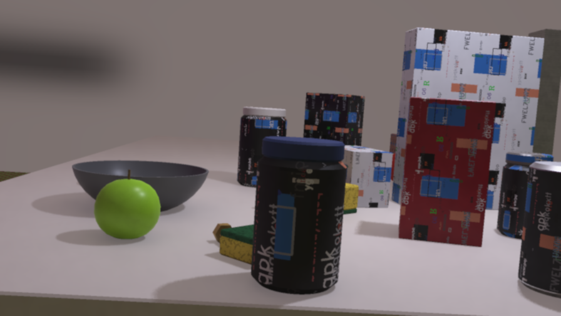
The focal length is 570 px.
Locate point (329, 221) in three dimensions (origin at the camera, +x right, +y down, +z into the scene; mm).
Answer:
(38, 49, 440)

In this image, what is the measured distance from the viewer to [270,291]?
44.8 centimetres

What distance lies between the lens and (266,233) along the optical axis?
1.456 feet

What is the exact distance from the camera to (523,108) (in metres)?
0.911

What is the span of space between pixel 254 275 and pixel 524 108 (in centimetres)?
63.7

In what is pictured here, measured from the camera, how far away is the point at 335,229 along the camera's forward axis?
1.467 ft

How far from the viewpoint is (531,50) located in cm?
90.3

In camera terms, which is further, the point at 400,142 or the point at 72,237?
the point at 400,142

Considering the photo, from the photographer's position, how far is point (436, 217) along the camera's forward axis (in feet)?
2.152

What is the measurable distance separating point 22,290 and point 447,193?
0.451m

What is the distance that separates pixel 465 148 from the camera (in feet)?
2.111

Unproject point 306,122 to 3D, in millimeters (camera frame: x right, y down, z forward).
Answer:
(49, -67, 1081)

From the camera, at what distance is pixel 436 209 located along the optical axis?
65.5 centimetres

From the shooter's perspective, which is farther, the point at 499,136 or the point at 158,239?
the point at 499,136

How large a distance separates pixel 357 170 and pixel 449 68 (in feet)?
0.721

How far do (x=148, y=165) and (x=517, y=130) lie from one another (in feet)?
1.910

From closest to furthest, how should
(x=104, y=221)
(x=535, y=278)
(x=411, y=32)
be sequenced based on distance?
(x=535, y=278) → (x=104, y=221) → (x=411, y=32)
